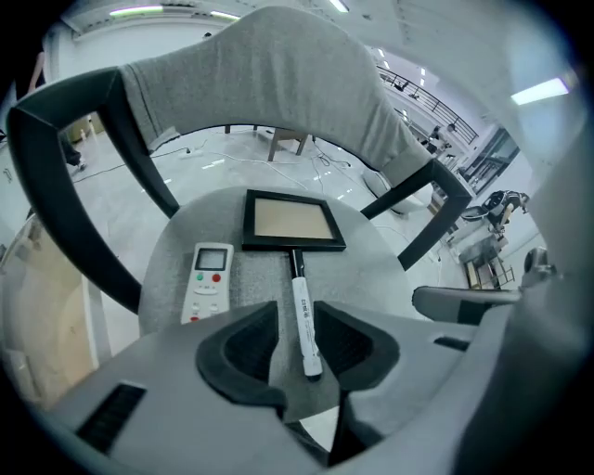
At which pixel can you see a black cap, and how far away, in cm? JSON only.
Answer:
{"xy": [297, 265], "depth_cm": 17.0}

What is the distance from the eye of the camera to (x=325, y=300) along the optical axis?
163 millimetres

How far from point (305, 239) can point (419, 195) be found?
178.2 cm

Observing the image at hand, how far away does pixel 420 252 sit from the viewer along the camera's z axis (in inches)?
9.10

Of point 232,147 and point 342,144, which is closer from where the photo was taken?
point 342,144

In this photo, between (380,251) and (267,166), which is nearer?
(380,251)

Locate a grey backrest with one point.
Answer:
(269,83)

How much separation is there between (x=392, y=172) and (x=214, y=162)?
116.0 cm

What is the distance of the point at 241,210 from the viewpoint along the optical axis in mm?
213

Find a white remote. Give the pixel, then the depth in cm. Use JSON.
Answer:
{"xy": [207, 281], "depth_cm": 11.7}

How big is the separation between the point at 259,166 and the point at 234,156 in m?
0.253

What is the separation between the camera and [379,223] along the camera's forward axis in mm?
1166

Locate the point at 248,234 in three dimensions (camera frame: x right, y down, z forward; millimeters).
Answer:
(-60, -1, 174)

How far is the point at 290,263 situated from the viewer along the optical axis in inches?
7.10

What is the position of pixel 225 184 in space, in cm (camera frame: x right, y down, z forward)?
(-46.0, -33.7, 84.8)

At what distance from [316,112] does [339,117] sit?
5.3 centimetres

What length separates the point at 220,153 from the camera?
1.030 m

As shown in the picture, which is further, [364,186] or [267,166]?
[364,186]

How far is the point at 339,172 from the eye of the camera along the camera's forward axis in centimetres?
147.3

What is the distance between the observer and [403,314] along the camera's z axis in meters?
0.182
